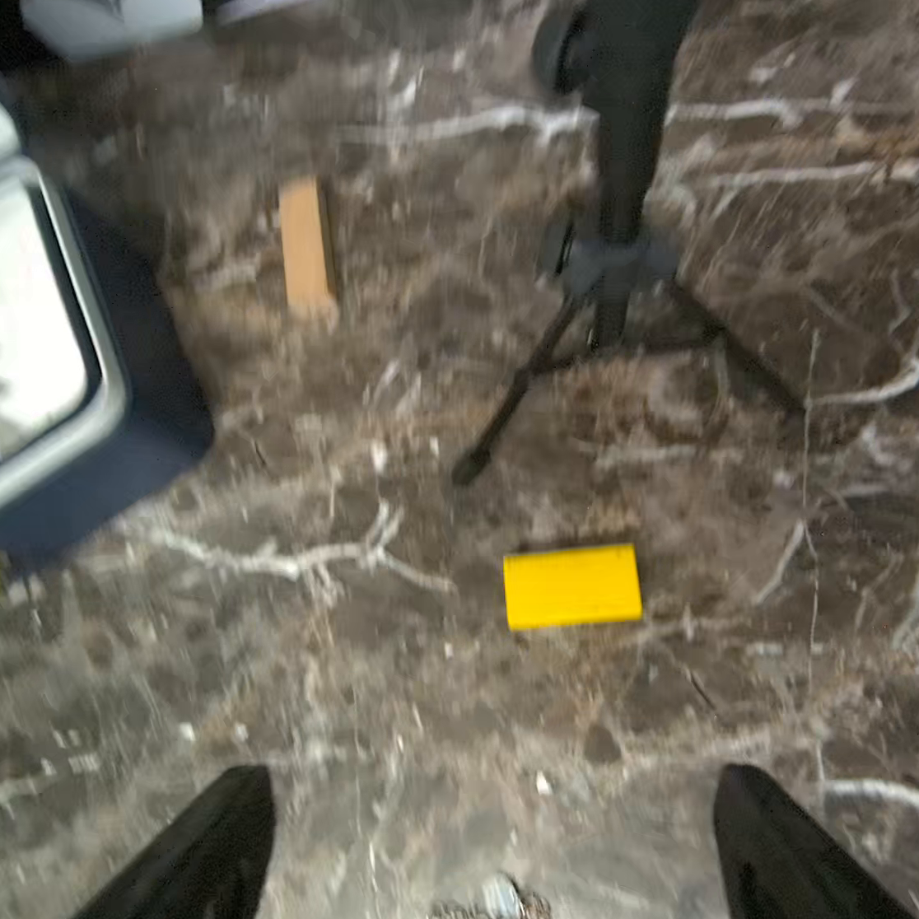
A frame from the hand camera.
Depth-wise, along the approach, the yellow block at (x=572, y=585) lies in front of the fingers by 0.137m.
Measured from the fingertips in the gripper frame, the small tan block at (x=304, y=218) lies 0.108m to the left, 0.067m up and 0.283m forward.
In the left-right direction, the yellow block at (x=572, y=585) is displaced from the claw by 0.037m to the right.
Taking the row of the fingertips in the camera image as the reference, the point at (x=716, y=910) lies below it.
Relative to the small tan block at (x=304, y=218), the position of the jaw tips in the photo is lower.
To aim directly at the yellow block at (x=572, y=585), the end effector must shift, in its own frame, down.
